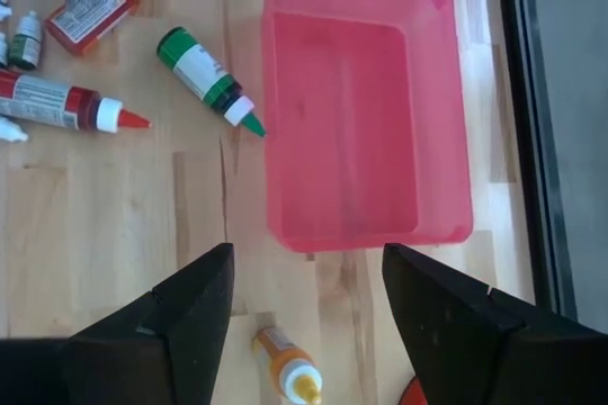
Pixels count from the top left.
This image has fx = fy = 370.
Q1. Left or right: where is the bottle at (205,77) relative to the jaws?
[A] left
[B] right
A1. A

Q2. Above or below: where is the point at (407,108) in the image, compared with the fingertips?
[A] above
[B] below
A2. A

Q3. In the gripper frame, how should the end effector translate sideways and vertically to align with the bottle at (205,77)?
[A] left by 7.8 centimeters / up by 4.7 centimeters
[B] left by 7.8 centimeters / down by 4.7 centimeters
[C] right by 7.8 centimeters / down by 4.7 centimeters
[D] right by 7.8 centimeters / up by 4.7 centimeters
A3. A

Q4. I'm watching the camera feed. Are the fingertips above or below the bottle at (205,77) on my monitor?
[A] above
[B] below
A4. B

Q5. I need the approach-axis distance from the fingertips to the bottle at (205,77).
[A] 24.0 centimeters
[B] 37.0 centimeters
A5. A

